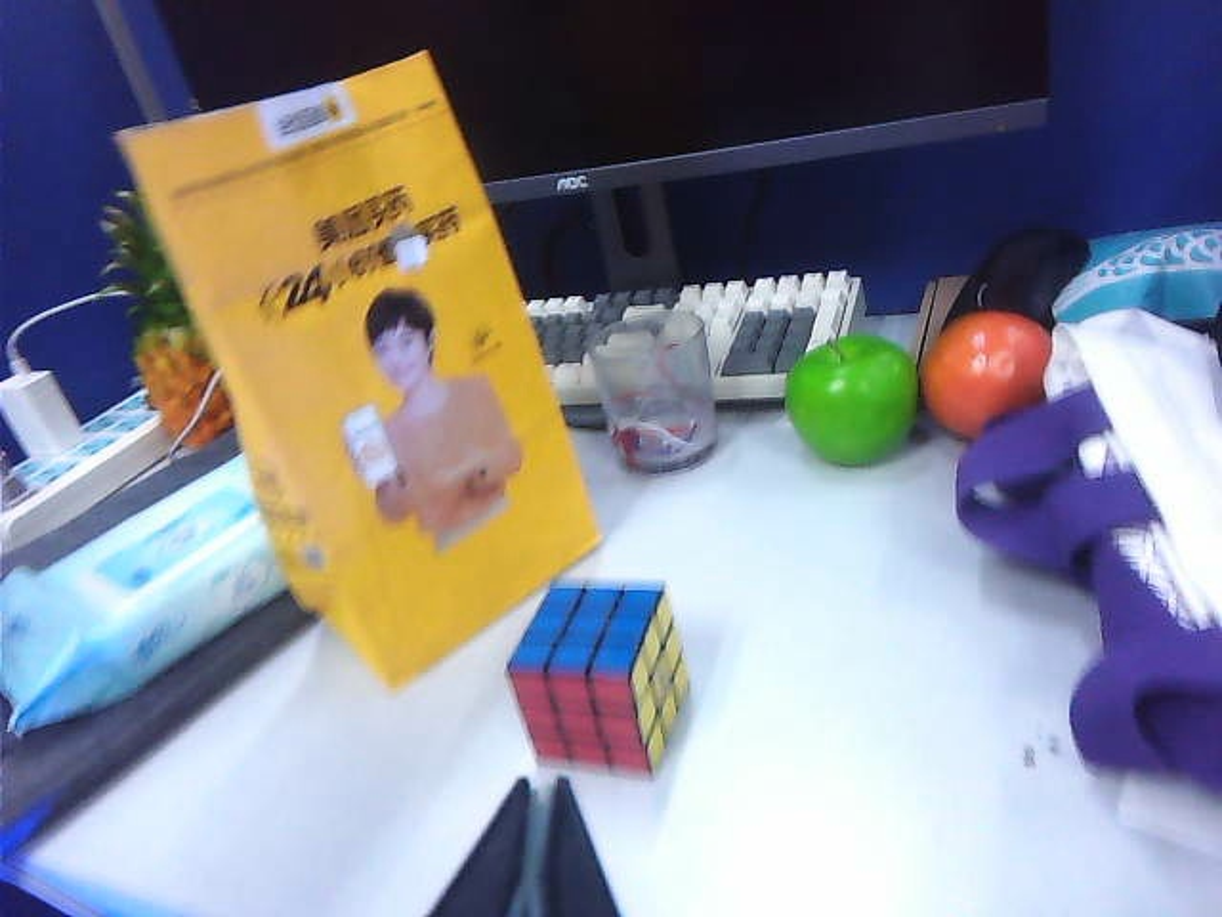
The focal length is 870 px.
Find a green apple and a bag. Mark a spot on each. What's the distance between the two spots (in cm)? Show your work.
Green apple: at (850, 392), depth ≈ 52.0 cm
Bag: at (325, 220), depth ≈ 39.1 cm
Gap across the image ≈ 27.8 cm
Depth gap = 52.0 − 39.1 = 12.9 cm
Total distance = √(gap across the image² + depth gap²) = √(27.8² + 12.9²) = 30.6 cm
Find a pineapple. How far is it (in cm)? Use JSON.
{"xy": [176, 367], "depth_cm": 72.9}
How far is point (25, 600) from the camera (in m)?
0.49
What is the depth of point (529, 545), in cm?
49.8
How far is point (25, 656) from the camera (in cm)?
46.2
